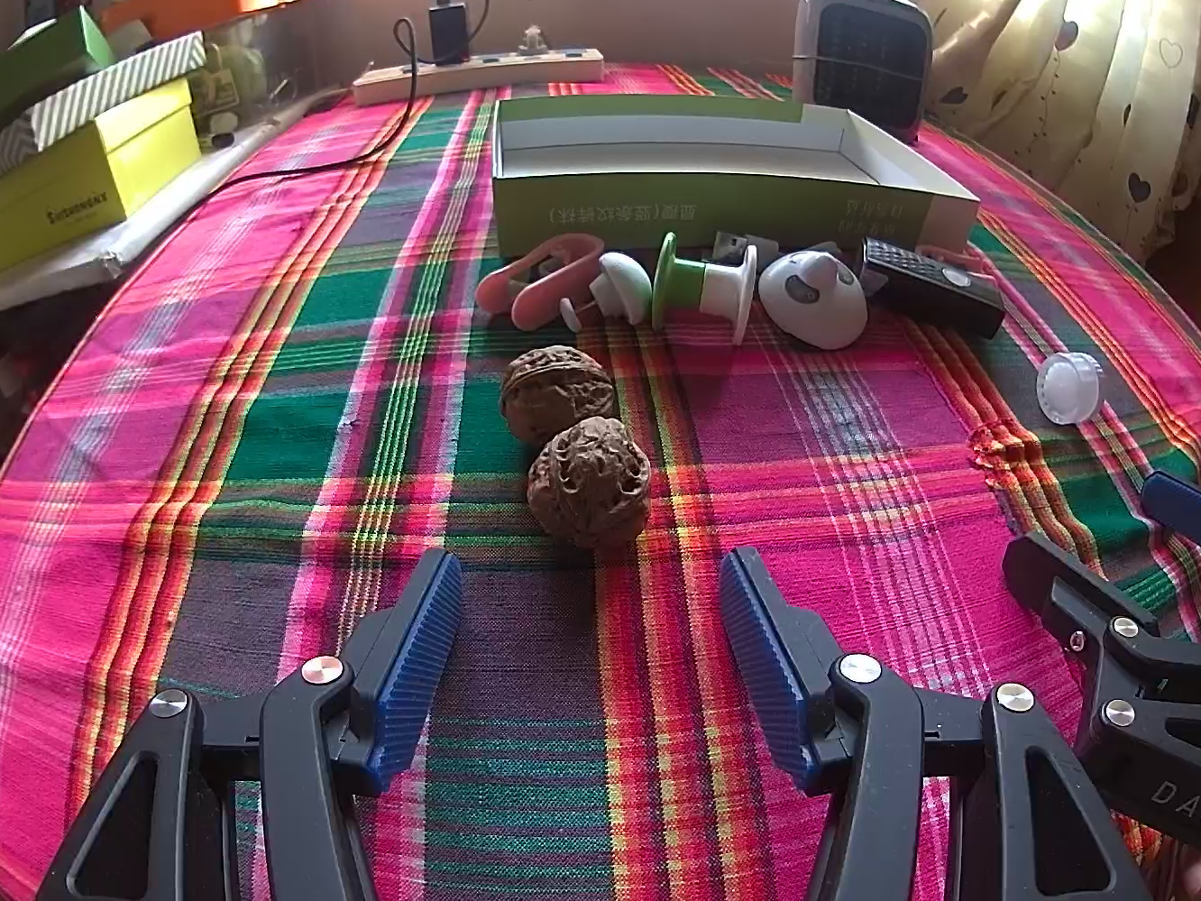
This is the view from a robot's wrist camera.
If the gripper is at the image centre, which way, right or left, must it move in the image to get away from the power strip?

Right.

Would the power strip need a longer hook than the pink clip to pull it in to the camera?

Yes.

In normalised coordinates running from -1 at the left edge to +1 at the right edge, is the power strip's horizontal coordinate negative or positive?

Negative.

